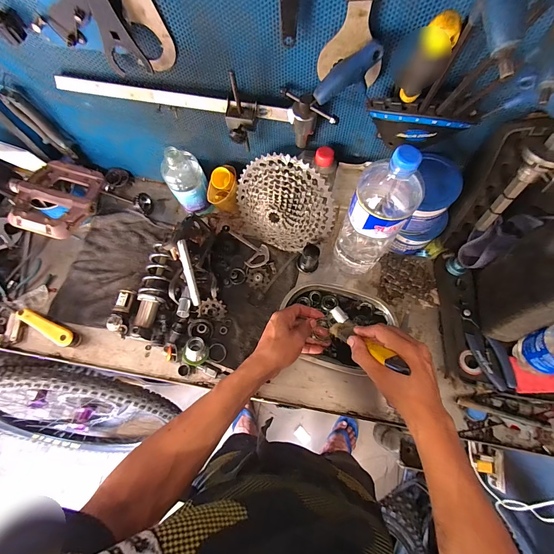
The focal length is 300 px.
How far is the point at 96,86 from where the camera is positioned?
465mm

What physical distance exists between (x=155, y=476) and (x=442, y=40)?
53.5 centimetres

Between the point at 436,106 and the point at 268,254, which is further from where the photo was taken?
the point at 268,254

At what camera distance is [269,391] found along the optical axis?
0.55m

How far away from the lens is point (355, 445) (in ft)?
4.09

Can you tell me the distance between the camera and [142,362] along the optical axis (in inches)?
22.88

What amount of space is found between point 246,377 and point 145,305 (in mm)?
276

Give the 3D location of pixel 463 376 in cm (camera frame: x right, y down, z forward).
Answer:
(31.0, 16.4, 50.6)

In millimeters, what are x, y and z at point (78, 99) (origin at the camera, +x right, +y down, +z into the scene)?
(-332, -297, 509)

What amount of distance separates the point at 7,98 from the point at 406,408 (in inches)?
30.82

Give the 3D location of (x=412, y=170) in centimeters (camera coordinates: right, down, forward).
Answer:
(15.9, -12.6, 35.8)

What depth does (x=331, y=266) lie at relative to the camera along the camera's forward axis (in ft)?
2.09

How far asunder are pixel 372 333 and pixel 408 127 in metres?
0.29

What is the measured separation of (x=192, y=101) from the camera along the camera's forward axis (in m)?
0.46

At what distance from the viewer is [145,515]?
339 millimetres

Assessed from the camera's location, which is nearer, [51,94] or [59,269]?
[51,94]

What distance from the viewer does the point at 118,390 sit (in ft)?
2.77

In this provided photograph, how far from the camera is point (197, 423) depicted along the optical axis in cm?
38.6

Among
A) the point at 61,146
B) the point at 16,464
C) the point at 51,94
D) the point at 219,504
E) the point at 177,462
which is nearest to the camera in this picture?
the point at 219,504

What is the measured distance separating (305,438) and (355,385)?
33.94 inches

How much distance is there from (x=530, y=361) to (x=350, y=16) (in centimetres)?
52.8

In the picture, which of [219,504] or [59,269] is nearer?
[219,504]

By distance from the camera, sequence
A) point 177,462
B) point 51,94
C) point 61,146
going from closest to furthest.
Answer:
point 177,462, point 51,94, point 61,146
